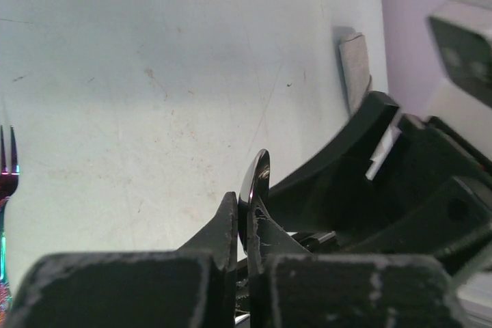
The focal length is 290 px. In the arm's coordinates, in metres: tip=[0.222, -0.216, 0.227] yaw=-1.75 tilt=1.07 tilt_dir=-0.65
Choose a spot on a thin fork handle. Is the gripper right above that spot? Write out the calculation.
Thin fork handle: at (1, 305)
Going straight down, the gripper lands at: (116, 184)
Gap right in the image ≈ -0.095 m
Gap up in the image ≈ -0.103 m
Image right, in the arm's axes = (cos(yaw), sin(yaw)) = (cos(-1.75), sin(-1.75)) = (-0.178, -0.984)
Image up, in the arm's axes = (-sin(yaw), cos(yaw)) = (0.984, -0.178)
Move = gap right × image right + gap up × image up = -0.095 × (-0.178, -0.984) + (-0.103) × (0.984, -0.178) = (-0.084, 0.112) m
Goal = tip + move = (0.222, -0.216) + (-0.084, 0.112) = (0.138, -0.104) m
Length of the move = √((-0.084)² + 0.112²) = 0.140 m
Lined up (within 0.02 m)? 0.140 ≥ 0.02, so no
